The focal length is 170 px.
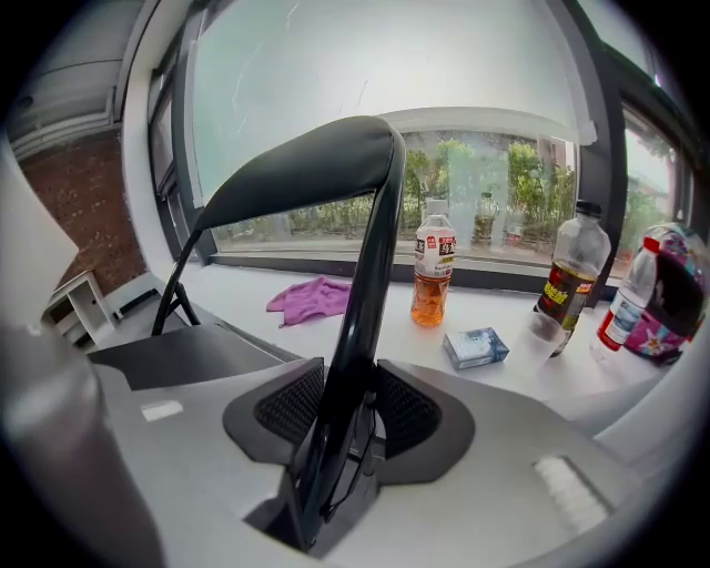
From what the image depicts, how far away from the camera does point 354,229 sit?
524 mm

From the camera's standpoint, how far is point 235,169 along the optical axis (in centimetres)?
55.2

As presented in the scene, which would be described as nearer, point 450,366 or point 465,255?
point 450,366

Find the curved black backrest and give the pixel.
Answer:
(298, 166)

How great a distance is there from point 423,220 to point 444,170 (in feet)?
0.469

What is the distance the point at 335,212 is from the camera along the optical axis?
522mm

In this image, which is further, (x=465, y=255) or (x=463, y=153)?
(x=465, y=255)

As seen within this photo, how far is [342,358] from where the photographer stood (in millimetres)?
94

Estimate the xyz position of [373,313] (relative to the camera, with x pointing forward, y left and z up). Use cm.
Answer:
(9.6, -1.2, -1.9)

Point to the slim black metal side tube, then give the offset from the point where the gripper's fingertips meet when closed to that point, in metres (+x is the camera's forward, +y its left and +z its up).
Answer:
[372,266], offset (-0.009, -0.018, 0.061)

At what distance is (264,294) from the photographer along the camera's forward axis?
1.473ft

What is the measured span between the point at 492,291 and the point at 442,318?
187 mm

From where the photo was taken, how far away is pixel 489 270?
333mm

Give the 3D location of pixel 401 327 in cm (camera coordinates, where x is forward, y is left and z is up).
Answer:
(28.6, -8.5, -8.5)

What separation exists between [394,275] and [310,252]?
1.052 feet

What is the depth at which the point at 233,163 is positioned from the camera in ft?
1.780

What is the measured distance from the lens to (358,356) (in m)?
0.094

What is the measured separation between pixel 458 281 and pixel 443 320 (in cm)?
14.0

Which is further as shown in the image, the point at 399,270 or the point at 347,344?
the point at 399,270
